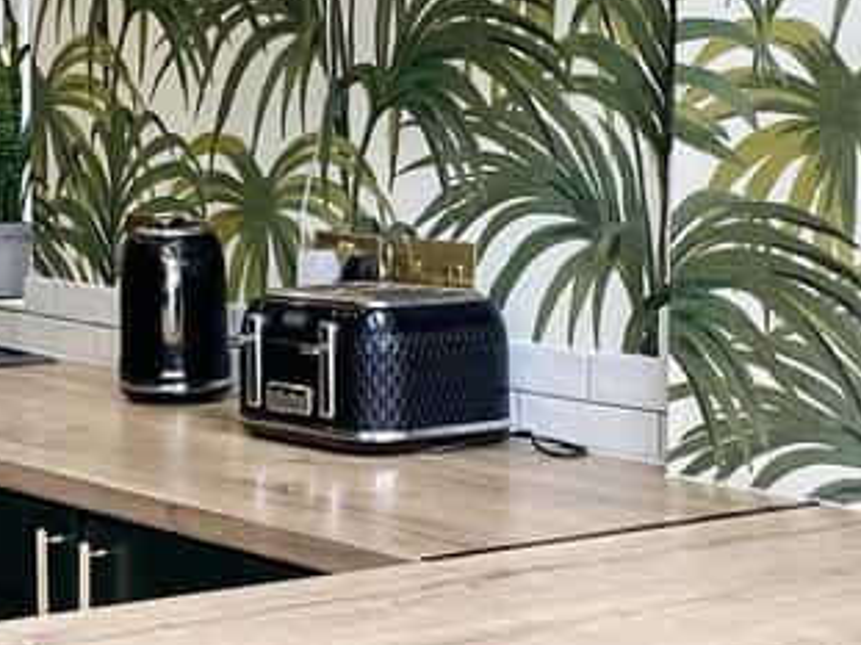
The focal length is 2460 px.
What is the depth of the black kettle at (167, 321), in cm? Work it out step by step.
Edge pixels: (174, 212), (174, 405)
Actual size ≈ 25.4 cm
Apparent size = 405 - 212 = 193 px
Distance = focal length * actual size / apparent size = 2460 * 25.4 / 193 = 323.8 cm
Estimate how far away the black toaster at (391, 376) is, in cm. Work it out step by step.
Edge pixels: (237, 366), (509, 366)
Actual size ≈ 31.5 cm
Apparent size = 509 - 237 = 272 px
Distance = focal length * actual size / apparent size = 2460 * 31.5 / 272 = 284.9 cm
